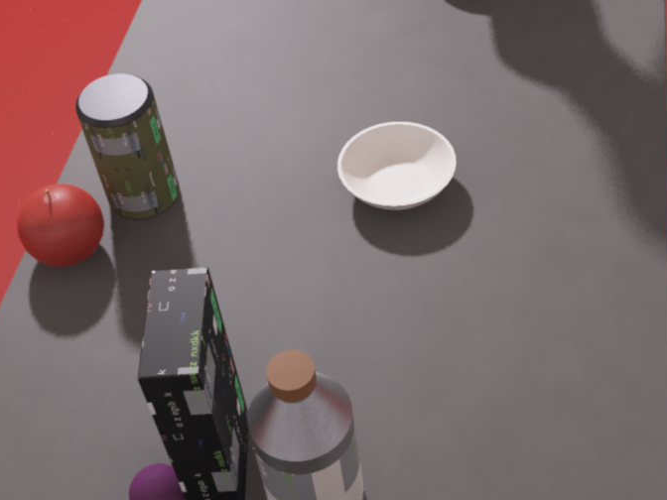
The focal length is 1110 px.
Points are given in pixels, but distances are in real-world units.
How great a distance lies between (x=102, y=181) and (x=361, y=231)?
233mm

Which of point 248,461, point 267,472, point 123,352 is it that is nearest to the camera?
point 267,472

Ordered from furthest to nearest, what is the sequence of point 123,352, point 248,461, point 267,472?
point 123,352
point 248,461
point 267,472

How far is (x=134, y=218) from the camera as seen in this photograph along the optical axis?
1.00m

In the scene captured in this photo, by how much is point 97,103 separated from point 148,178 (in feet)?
0.26

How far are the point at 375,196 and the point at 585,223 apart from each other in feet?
0.61

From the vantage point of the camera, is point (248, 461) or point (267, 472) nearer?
point (267, 472)

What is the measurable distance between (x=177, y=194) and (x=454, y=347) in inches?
11.89

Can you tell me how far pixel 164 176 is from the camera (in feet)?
3.24

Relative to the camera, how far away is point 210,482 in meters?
0.77

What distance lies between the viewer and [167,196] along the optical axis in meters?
1.00

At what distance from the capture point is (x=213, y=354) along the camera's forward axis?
2.381ft

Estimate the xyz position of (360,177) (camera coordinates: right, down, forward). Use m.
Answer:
(0.025, -0.067, 1.011)

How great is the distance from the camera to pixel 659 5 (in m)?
1.15

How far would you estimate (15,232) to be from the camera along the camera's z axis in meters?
1.89

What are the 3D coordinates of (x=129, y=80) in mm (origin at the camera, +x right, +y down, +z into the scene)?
(-174, -144, 950)

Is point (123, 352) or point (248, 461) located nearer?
point (248, 461)

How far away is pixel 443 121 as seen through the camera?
3.479 ft

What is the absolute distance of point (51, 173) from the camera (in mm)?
1975

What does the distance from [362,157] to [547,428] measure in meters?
0.32

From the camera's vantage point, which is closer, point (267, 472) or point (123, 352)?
point (267, 472)

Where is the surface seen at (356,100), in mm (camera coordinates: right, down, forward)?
(23, -147, 1091)

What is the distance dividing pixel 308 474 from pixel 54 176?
137.2 cm
